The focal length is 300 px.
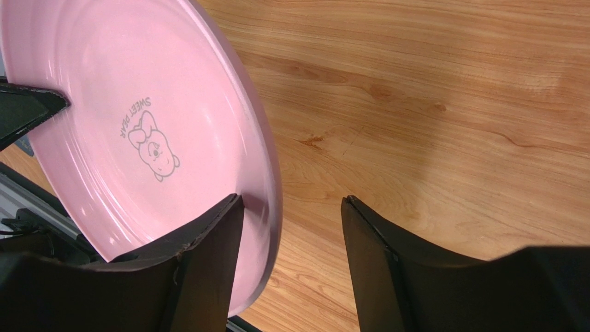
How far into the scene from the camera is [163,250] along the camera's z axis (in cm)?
8.0

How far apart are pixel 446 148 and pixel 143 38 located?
222 mm

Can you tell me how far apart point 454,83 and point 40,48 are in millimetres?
287

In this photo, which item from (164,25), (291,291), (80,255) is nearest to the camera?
(164,25)

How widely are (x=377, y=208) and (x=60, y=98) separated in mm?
248

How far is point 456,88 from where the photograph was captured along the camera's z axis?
0.761 ft

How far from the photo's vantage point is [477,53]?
22.5 centimetres

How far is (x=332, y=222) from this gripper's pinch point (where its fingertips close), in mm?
136

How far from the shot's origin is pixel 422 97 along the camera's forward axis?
0.794ft

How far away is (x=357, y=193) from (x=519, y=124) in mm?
131

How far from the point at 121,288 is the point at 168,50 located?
120 millimetres

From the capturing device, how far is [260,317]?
1.007 ft

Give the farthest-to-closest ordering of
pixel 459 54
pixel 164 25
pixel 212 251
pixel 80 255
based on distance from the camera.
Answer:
1. pixel 80 255
2. pixel 459 54
3. pixel 164 25
4. pixel 212 251

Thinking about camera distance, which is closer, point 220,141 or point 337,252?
point 220,141

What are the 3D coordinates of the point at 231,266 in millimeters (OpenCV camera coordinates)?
(-25, 42, 123)

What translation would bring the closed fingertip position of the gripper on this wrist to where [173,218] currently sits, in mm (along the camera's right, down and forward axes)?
(-74, 16, 37)

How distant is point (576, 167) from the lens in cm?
20.2

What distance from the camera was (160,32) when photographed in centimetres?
13.6

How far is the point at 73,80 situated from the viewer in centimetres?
18.7

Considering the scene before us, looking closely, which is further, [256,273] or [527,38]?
[527,38]

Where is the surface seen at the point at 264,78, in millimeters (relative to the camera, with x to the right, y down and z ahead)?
(-27, -89, 303)

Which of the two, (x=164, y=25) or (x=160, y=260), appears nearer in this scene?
(x=160, y=260)

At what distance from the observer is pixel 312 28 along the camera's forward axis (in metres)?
0.28

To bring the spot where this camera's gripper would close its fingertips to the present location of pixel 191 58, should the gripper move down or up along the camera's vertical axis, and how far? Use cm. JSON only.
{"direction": "up", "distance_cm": 6.5}

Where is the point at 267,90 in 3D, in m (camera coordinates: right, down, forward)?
(-0.025, -0.076, 0.302)

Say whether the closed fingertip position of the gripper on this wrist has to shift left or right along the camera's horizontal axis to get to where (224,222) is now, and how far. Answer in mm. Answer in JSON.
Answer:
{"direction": "left", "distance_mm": 25}

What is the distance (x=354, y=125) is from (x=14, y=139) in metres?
0.25
